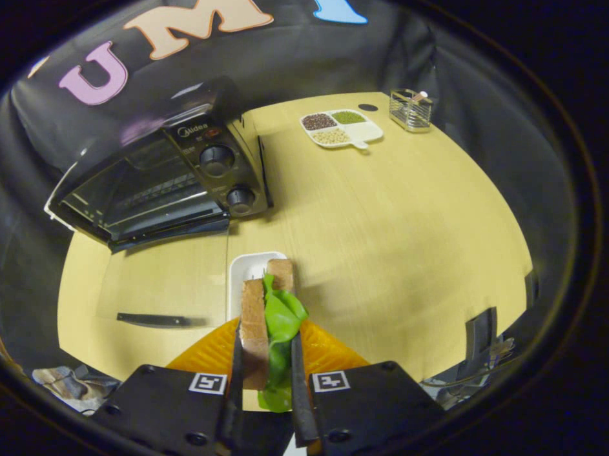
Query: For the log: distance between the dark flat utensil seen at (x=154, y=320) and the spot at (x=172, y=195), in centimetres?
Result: 25.0 centimetres
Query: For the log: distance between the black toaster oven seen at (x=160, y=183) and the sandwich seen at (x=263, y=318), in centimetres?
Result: 36.5 centimetres
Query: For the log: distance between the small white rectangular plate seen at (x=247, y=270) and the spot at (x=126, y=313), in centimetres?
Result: 25.6 centimetres
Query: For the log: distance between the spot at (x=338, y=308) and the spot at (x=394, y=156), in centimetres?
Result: 32.6 centimetres
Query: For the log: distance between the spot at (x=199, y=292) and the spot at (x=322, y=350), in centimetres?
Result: 23.4 centimetres
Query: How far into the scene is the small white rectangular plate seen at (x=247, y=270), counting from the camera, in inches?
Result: 10.0 inches
